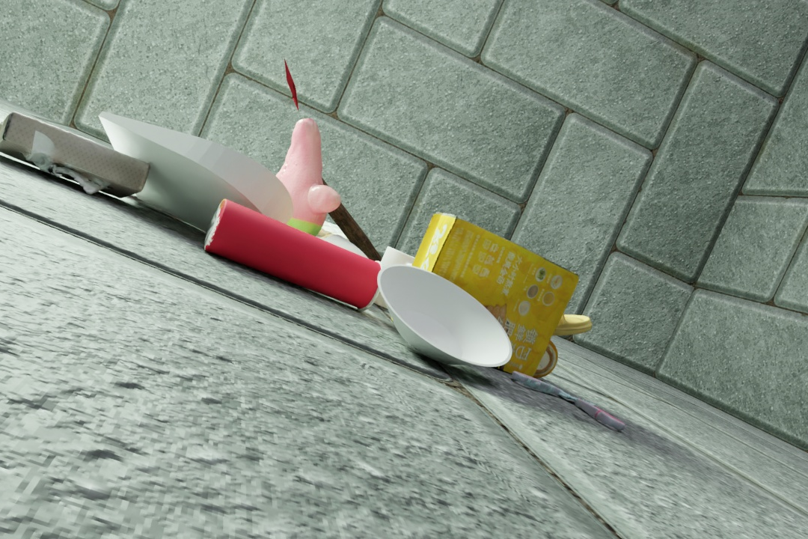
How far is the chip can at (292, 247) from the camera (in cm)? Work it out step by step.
Edge pixels: (211, 223), (377, 285)
True span across the view ≈ 22.5 cm
Apparent span = √((377 − 211)² + (285 − 223)²) = 177 px
Focal length ≈ 690 px
Distance from the camera = focal length × true span / apparent span = 690 × 22.5 / 177 = 87.7 cm
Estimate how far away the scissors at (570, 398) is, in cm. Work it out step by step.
Edge pixels: (512, 373), (625, 427)
True span across the view ≈ 16.4 cm
Apparent span = √((625 − 512)² + (427 − 373)²) = 125 px
Distance from the camera = focal length × true span / apparent span = 690 × 16.4 / 125 = 90.5 cm
